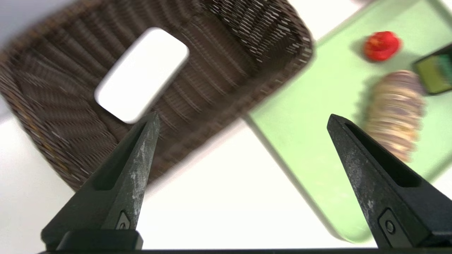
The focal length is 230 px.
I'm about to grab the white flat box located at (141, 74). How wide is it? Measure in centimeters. 7.1 centimeters.
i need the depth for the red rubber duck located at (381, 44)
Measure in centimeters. 33.2 centimeters.
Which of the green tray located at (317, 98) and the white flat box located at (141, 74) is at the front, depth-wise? The white flat box.
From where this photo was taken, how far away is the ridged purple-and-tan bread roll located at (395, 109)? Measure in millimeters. 310 millimeters.
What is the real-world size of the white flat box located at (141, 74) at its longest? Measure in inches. 5.2 inches.
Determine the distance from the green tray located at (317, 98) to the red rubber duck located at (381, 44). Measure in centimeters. 11.8 centimeters.
